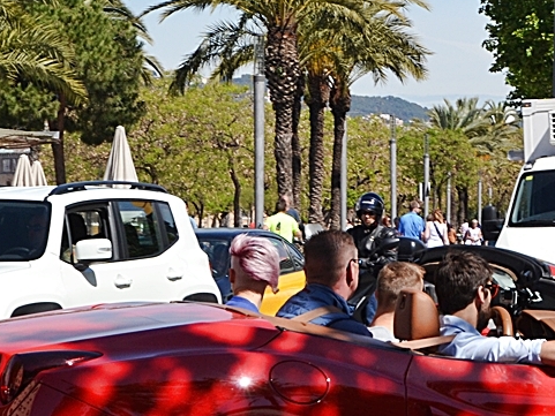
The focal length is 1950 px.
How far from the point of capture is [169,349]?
657 cm

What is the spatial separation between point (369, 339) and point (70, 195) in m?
8.73

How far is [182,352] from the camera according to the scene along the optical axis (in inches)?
258

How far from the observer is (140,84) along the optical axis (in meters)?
70.6

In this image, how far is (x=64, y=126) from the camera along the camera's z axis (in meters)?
64.4

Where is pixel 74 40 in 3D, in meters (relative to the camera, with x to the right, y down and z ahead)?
(-6.57, -5.41, 64.53)

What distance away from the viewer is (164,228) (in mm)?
16074

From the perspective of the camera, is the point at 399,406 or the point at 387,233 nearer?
the point at 399,406

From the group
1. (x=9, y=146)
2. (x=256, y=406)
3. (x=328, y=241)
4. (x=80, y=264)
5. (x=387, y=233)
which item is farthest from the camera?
(x=9, y=146)

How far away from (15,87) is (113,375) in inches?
2184

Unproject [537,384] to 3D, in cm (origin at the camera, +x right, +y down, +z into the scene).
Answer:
(90, 61, 672)

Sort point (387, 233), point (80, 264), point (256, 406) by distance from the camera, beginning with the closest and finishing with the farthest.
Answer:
point (256, 406) < point (80, 264) < point (387, 233)

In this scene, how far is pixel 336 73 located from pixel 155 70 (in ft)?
85.3

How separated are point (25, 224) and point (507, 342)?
8.56 m

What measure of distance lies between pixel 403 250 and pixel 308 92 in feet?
138

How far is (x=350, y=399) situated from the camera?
21.4 ft

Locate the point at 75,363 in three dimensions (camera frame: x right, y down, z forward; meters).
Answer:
(-0.66, 0.51, 6.49)

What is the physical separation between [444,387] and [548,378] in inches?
15.2

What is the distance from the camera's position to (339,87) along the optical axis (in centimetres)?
5284

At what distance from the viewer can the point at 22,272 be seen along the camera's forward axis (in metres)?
14.4

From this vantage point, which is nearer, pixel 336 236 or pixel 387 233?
pixel 336 236

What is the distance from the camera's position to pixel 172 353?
654 centimetres

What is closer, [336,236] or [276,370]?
[276,370]
